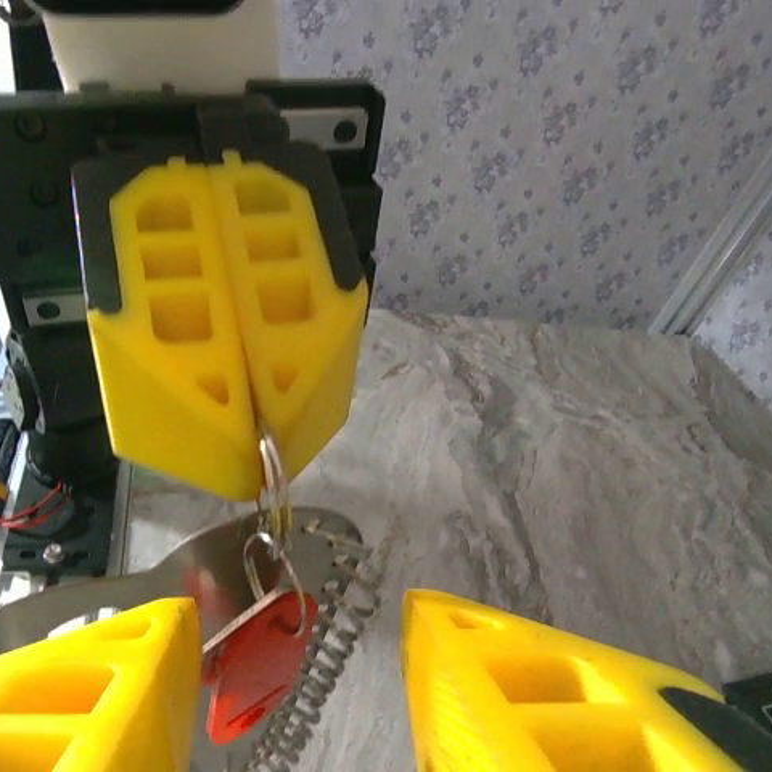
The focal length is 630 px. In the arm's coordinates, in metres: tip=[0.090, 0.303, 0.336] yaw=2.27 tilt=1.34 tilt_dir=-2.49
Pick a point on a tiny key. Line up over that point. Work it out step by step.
Tiny key: at (258, 673)
Spot straight below the gripper: (270, 714)
Gap right in the image ≈ -0.003 m
Gap up in the image ≈ 0.005 m
Image right, in the arm's axes = (cos(yaw), sin(yaw)) = (cos(2.27), sin(2.27)) = (-0.644, 0.765)
Image up, in the arm's axes = (-sin(yaw), cos(yaw)) = (-0.765, -0.644)
Move = gap right × image right + gap up × image up = -0.003 × (-0.644, 0.765) + 0.005 × (-0.765, -0.644) = (-0.002, -0.006) m
New position = tip + move = (0.090, 0.303) + (-0.002, -0.006) = (0.088, 0.297) m
Length of the move = √((-0.002)² + (-0.006)²) = 0.006 m
Lined up already (within 0.02 m)? 0.006 < 0.02, so yes
